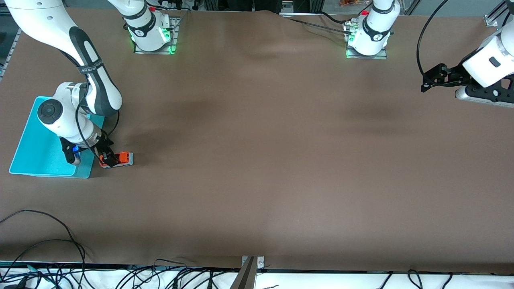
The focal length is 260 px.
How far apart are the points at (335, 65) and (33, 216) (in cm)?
140.7
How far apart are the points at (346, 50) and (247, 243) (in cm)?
98.0
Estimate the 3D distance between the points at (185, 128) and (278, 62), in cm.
52.2
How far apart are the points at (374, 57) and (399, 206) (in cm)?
68.7
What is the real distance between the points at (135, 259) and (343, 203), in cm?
80.9
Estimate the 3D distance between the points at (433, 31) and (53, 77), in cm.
184.2
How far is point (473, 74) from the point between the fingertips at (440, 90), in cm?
20.4
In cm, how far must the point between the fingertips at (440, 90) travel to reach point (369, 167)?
44.4
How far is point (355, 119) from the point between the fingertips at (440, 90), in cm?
44.6
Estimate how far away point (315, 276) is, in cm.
95.3
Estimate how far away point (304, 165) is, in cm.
107.8
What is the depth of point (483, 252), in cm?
97.7
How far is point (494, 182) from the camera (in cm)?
105.9
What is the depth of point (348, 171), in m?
1.065
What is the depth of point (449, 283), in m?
0.946
